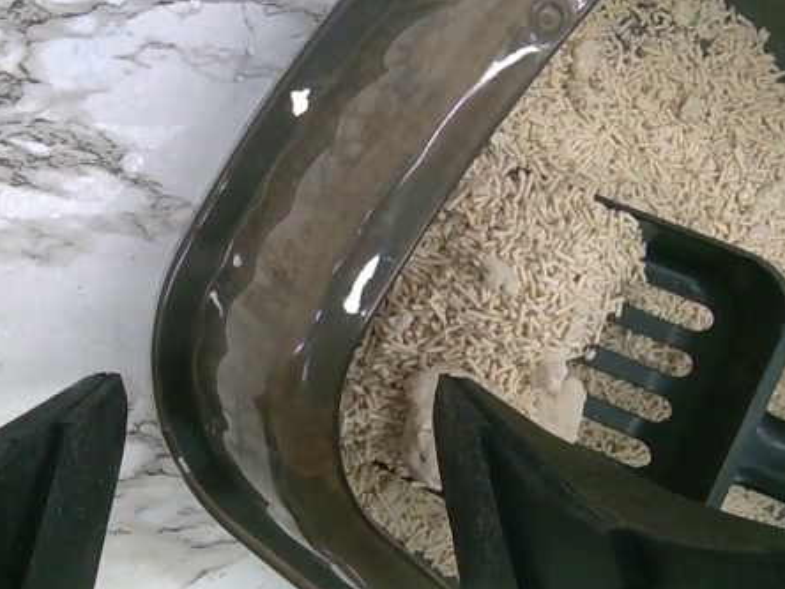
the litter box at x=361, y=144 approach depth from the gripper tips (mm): 28
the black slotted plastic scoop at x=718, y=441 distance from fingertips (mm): 131
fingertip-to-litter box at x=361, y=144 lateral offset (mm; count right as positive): 17
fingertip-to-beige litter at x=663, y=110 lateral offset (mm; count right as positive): 135
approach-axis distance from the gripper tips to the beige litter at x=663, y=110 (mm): 132
